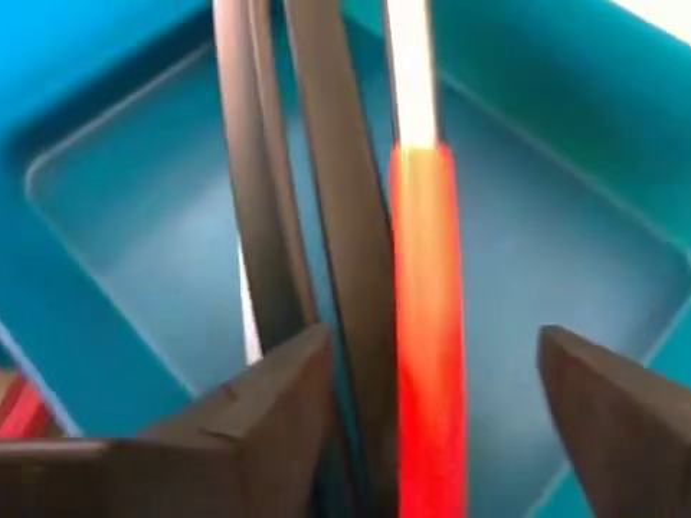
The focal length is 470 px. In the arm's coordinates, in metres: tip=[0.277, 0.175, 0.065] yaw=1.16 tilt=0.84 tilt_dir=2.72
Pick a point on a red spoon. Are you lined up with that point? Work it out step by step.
Red spoon: pixel (425, 289)
Spot straight below the gripper: (436, 349)
Gap right in the picture ≈ -0.002 m
Gap up in the picture ≈ 0.014 m
Picture right, in the arm's axes = (cos(yaw), sin(yaw)) = (cos(1.16), sin(1.16)) = (0.399, 0.917)
Picture up, in the arm's axes = (-sin(yaw), cos(yaw)) = (-0.917, 0.399)
Move = gap right · picture right + gap up · picture up = -0.002 · (0.399, 0.917) + 0.014 · (-0.917, 0.399) = (-0.014, 0.004) m
New position = tip + move = (0.277, 0.175) + (-0.014, 0.004) = (0.263, 0.179) m
Length of the move = √((-0.014)² + 0.004²) = 0.015 m
Lined up (within 0.02 m)? 0.015 < 0.02, so yes
